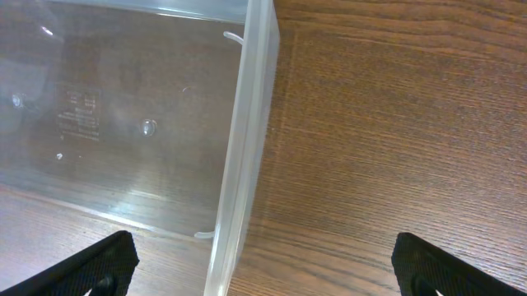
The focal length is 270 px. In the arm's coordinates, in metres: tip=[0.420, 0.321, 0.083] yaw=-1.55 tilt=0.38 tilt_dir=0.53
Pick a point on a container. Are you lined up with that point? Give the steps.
Container: at (137, 77)
Going straight down, the gripper lands at: (287, 185)
Gap right in the picture: about -0.113 m
Gap up in the picture: about 0.076 m
Picture right, in the arm's axes = (cos(yaw), sin(yaw)) = (cos(-1.55), sin(-1.55)) = (0.021, -1.000)
Picture up, in the arm's axes = (-sin(yaw), cos(yaw)) = (1.000, 0.021)
Move = gap right * picture right + gap up * picture up = -0.113 * (0.021, -1.000) + 0.076 * (1.000, 0.021) = (0.074, 0.115) m
New position = tip + move = (0.420, 0.321) + (0.074, 0.115) = (0.494, 0.436) m
Distance to move = sqrt(0.074^2 + 0.115^2) = 0.137 m
Lined up (within 0.02 m)? 0.137 >= 0.02, so no
